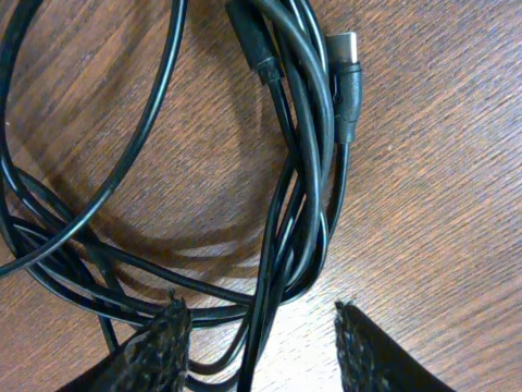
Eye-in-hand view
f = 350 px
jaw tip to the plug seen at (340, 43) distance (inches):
3.0
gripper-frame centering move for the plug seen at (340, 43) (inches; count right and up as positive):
(0.7, 2.7)
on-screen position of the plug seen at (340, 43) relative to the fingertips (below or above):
above
